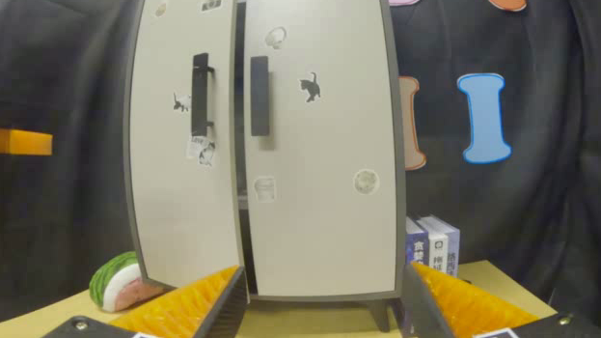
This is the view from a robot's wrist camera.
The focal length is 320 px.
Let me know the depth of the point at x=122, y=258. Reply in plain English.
In this image, the depth of the point at x=122, y=258 is roughly 68.9 centimeters.
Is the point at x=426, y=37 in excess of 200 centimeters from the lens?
no
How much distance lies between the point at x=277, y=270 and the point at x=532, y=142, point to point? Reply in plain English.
The point at x=277, y=270 and the point at x=532, y=142 are 86.8 centimeters apart.
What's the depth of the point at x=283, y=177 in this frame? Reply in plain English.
The photo places the point at x=283, y=177 at a depth of 51.2 centimeters.
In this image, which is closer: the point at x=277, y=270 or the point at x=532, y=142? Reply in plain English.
Between the point at x=532, y=142 and the point at x=277, y=270, the nearer to the camera turns out to be the point at x=277, y=270.
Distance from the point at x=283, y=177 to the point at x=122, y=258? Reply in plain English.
The straight-line distance between the point at x=122, y=258 and the point at x=283, y=177 is 53.9 centimeters.
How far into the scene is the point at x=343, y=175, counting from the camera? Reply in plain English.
Relative to the camera, the point at x=343, y=175 sits at a depth of 50.4 centimeters.
